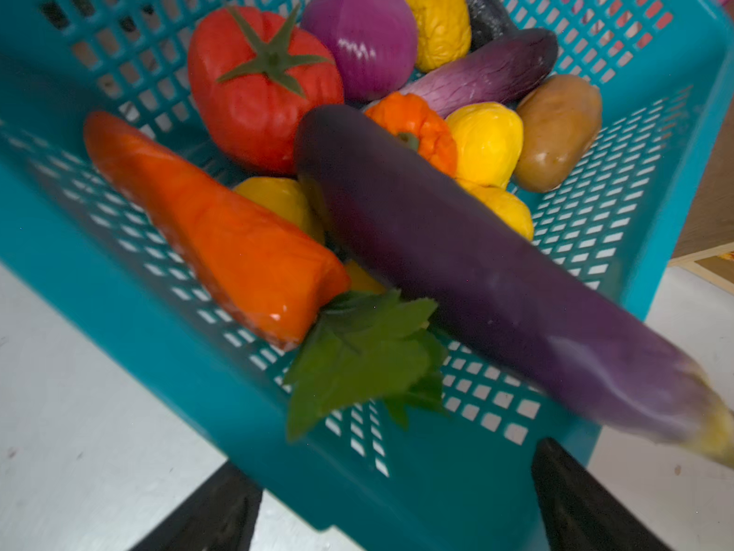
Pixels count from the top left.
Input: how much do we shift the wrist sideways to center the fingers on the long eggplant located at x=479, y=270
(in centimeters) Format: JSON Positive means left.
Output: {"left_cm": -2.6}
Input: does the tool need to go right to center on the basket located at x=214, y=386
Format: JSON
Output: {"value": false}
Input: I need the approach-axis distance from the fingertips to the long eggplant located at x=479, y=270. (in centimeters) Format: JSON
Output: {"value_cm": 2.7}
